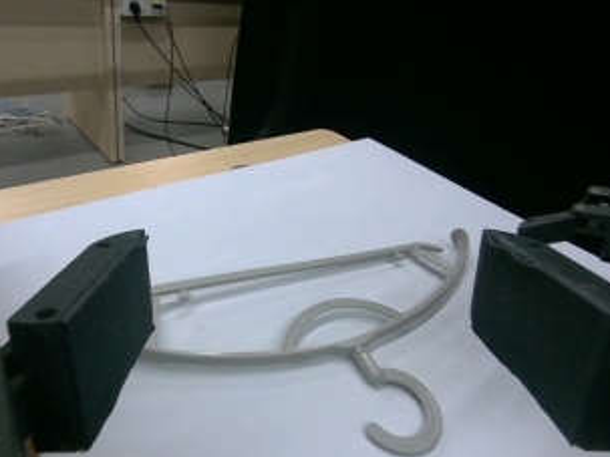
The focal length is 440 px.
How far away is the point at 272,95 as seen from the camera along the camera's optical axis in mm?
1591

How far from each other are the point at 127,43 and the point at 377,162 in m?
1.265

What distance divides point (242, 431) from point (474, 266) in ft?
1.050

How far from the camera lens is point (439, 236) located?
0.530 meters

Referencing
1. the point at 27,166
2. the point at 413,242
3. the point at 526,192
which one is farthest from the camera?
the point at 27,166

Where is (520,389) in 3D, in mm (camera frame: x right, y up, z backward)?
(173, -129, -362)

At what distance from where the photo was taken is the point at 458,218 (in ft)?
1.887

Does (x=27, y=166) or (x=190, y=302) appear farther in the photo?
(x=27, y=166)

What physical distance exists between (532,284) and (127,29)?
1.719m

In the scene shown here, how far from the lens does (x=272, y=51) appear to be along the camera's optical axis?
1.491m

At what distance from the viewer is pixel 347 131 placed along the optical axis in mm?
1441

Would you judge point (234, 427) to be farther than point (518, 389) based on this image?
No

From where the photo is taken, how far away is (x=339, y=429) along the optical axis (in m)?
0.299

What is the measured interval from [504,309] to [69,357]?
83 millimetres

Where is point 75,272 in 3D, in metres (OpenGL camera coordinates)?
(-0.042, -0.008, -0.077)

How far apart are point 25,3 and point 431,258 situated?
4.749 ft

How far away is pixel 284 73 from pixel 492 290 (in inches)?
59.58

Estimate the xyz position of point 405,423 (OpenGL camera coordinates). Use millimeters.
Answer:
(71, -138, -314)

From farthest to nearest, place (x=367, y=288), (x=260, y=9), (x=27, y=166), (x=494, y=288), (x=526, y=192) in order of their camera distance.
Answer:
(x=27, y=166)
(x=260, y=9)
(x=526, y=192)
(x=367, y=288)
(x=494, y=288)

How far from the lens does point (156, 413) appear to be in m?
0.278

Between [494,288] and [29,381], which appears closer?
[29,381]

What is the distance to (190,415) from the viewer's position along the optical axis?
283 millimetres

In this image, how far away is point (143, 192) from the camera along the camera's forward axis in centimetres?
48.5
